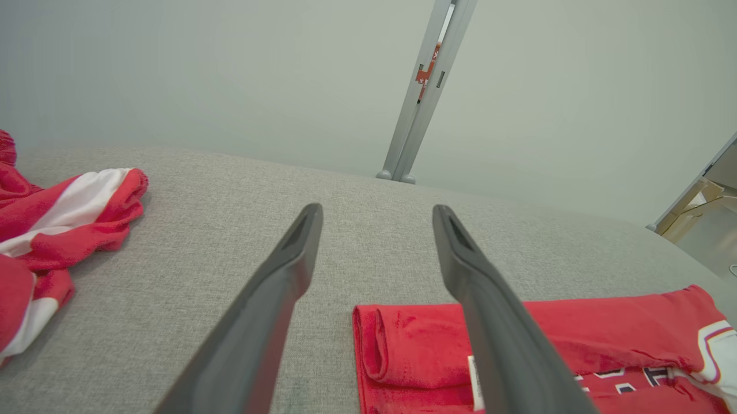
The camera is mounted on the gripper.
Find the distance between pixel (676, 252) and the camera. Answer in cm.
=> 48.4 cm
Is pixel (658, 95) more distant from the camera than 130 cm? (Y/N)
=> N
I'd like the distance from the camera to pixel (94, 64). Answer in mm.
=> 514 mm
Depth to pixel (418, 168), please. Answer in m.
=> 0.729 m
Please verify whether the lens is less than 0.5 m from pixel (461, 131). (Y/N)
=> N
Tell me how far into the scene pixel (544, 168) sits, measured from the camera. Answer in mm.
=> 769 mm
